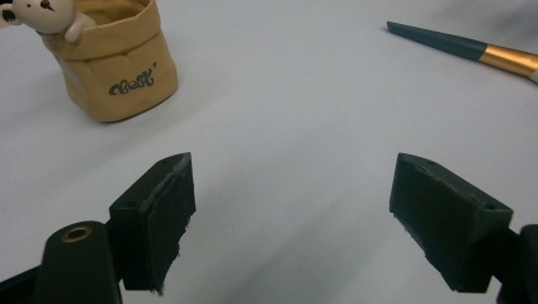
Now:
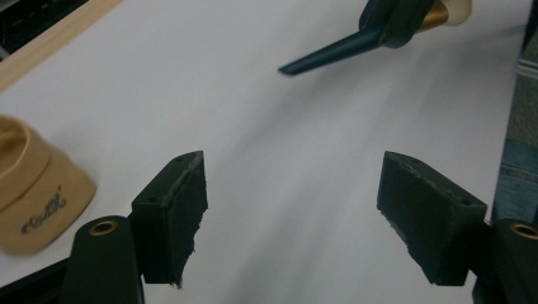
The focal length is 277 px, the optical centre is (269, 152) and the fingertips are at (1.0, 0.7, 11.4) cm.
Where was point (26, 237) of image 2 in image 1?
[110, 99]
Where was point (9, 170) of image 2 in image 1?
[127, 19]
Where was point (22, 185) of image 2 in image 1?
[131, 41]
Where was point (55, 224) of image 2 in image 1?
[137, 100]
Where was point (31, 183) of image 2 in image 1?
[138, 43]
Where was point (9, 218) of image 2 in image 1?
[107, 70]
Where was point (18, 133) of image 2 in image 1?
[137, 3]
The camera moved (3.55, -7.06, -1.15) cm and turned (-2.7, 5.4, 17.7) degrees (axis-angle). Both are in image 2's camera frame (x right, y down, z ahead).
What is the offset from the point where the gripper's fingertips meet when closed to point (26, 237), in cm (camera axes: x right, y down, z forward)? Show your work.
Match in image 1: (110, 99)
Lens distortion: small
With the camera's turn undone = (110, 99) rotated by (2.7, -5.4, -17.7) degrees = (61, 141)
Disparity in y = 141 - 237 = -96 px
Pixels from centre = 141 - 152 = -11 px
Depth = (focal length * move down - pixels from centre * move ahead) / disparity = (277 * (-7.06) - (-11) * (-1.15)) / (-96) = (-1955.62 - 12.65) / (-96) = -1968.27 / (-96) = 20.5 cm
Right of the camera ≈ -18.2 cm
Down from the camera ≈ 6.4 cm
From the fingertips = (right, down, depth) - fingertips = (-18.2, 6.4, 20.5) - (1.0, 0.7, 11.4) = (-19.2, 5.7, 9.1) cm
Between the fingers? no
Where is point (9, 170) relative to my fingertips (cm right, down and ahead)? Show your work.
Match in image 1: (127, 19)
Lens distortion: small
With the camera's turn undone = (127, 19) rotated by (2.7, -5.4, -17.7) degrees = (49, 52)
Disparity in y = 52 - 170 = -118 px
Pixels from centre = 52 - 152 = -100 px
Depth = (focal length * move down - pixels from centre * move ahead) / disparity = (277 * (-7.06) - (-100) * (-1.15)) / (-118) = (-1955.62 - 115) / (-118) = -2070.62 / (-118) = 17.5 cm
Right of the camera ≈ -16.6 cm
Down from the camera ≈ 1.2 cm
From the fingertips = (right, down, depth) - fingertips = (-16.6, 1.2, 17.5) - (1.0, 0.7, 11.4) = (-17.6, 0.5, 6.1) cm
Between the fingers? no
